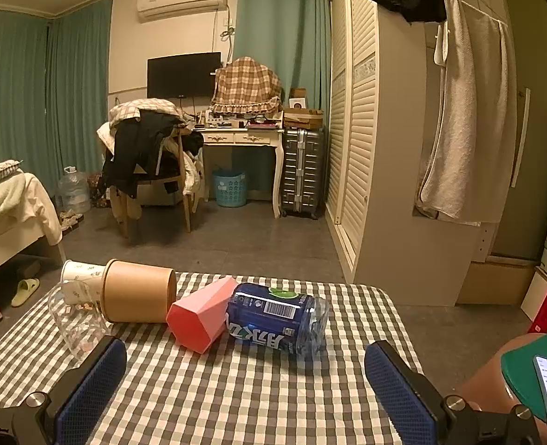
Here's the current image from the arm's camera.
Need depth of the point at column 354, row 372 from the camera. Use centimetres. Number only.

29

Compare the depth of the point at column 183, row 122 and the point at column 220, row 190. Which is farther?

point at column 220, row 190

Camera distance of the point at column 270, row 57 in centimetres? Number only.

234

